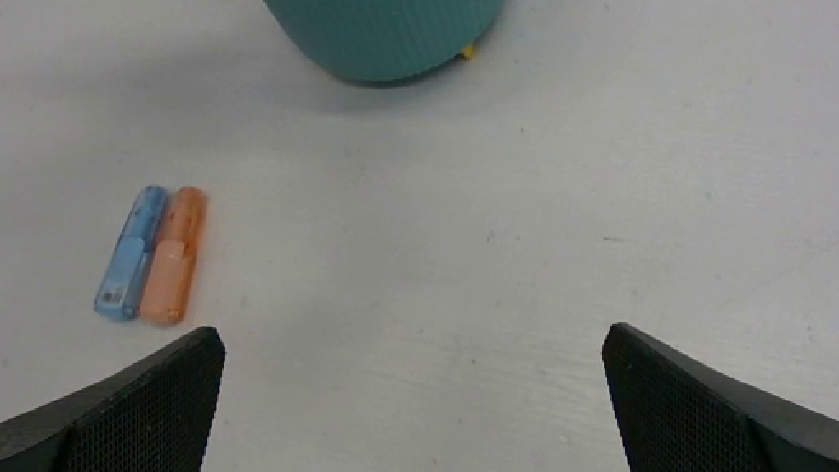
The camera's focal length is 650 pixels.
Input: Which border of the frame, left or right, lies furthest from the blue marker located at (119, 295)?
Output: right
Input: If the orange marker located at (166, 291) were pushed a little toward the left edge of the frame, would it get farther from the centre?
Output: yes
